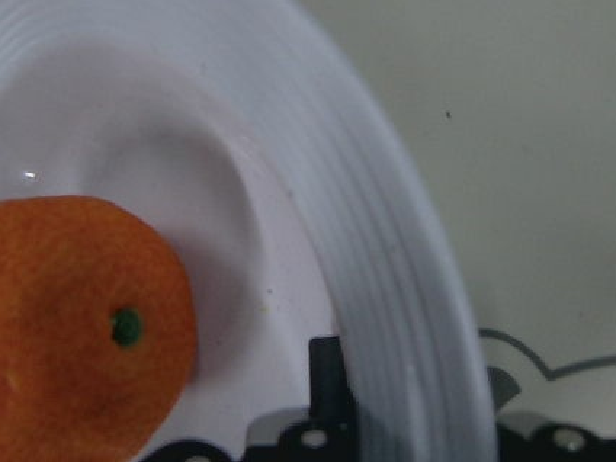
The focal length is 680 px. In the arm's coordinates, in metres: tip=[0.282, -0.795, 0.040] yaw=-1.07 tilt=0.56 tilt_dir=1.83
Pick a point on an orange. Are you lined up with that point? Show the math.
Orange: at (37, 340)
Going straight down, the gripper lands at: (415, 339)
Error right in the image: about -0.100 m
Error up in the image: about -0.001 m
Image right, in the arm's axes = (cos(yaw), sin(yaw)) = (cos(-1.07), sin(-1.07)) = (0.480, -0.877)
Image up, in the arm's axes = (-sin(yaw), cos(yaw)) = (0.877, 0.480)
Move = error right * image right + error up * image up = -0.100 * (0.480, -0.877) + (-0.001) * (0.877, 0.480) = (-0.049, 0.087) m
New position = tip + move = (0.282, -0.795) + (-0.049, 0.087) = (0.233, -0.708) m
Length of the move = sqrt((-0.049)^2 + 0.087^2) = 0.100 m
Lined up (within 0.02 m)? 0.100 >= 0.02, so no
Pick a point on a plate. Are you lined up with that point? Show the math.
Plate: at (115, 60)
Going straight down, the gripper lands at: (415, 339)
Error right in the image: about -0.073 m
Error up in the image: about 0.082 m
Image right, in the arm's axes = (cos(yaw), sin(yaw)) = (cos(-1.07), sin(-1.07)) = (0.480, -0.877)
Image up, in the arm's axes = (-sin(yaw), cos(yaw)) = (0.877, 0.480)
Move = error right * image right + error up * image up = -0.073 * (0.480, -0.877) + 0.082 * (0.877, 0.480) = (0.037, 0.103) m
New position = tip + move = (0.282, -0.795) + (0.037, 0.103) = (0.319, -0.692) m
Length of the move = sqrt(0.037^2 + 0.103^2) = 0.109 m
Lined up (within 0.02 m)? 0.109 >= 0.02, so no
